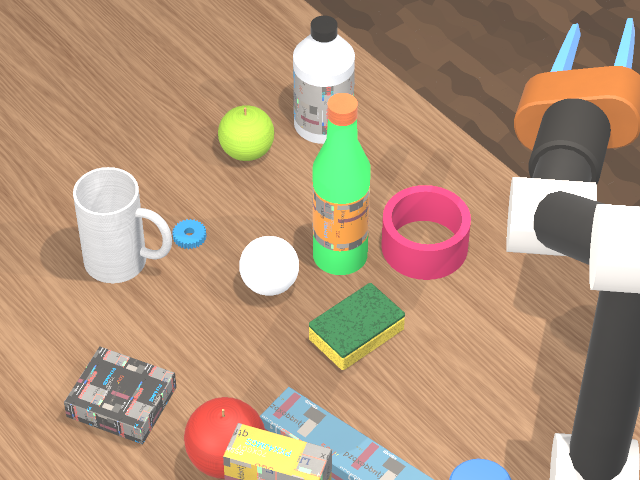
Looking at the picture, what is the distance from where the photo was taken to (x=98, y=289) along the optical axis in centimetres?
187.1

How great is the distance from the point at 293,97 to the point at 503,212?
29.9cm

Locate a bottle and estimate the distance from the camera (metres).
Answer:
[320, 76], 1.934 metres

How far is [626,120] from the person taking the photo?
160.9 centimetres

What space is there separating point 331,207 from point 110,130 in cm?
35.3

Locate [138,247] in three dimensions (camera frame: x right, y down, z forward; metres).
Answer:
(-0.194, 0.008, 1.859)

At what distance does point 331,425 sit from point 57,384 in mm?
294

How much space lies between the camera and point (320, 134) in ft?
6.572

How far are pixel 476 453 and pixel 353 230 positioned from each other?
0.894 feet

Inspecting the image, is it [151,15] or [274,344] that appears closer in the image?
[274,344]

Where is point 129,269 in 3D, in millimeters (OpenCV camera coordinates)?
(-205, 32, 1869)

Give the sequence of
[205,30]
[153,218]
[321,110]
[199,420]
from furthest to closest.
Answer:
1. [205,30]
2. [321,110]
3. [153,218]
4. [199,420]

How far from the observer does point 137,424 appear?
5.654 feet

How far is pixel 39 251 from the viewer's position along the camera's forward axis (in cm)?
190.6

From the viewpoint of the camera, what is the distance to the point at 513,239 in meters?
1.494

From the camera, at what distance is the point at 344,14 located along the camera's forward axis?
336.0 centimetres

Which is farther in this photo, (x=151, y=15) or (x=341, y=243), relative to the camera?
(x=151, y=15)

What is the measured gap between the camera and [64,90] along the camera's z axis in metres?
2.072
